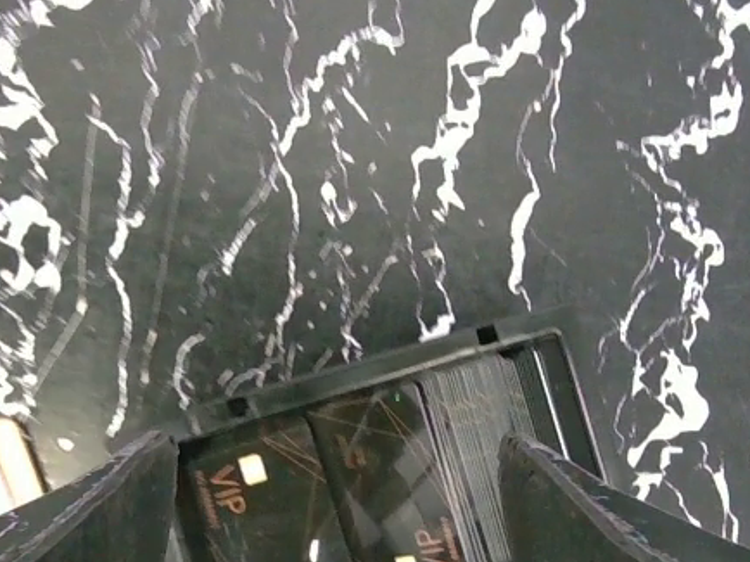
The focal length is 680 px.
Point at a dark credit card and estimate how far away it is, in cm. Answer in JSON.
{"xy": [258, 479], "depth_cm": 28.6}
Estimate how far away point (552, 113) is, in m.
0.329
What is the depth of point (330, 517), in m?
0.287
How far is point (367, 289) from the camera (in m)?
0.313
